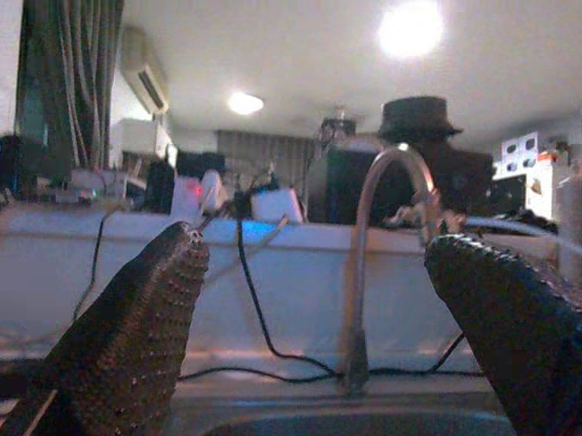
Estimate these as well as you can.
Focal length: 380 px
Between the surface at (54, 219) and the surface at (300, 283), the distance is 34.5 centimeters.
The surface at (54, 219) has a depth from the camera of 49.4 centimeters.
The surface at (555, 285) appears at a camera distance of 6.8 centimeters.
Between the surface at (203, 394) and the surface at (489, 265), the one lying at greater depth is the surface at (203, 394).
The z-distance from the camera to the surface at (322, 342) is 55.8 centimeters.
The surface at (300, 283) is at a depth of 55.3 centimeters.
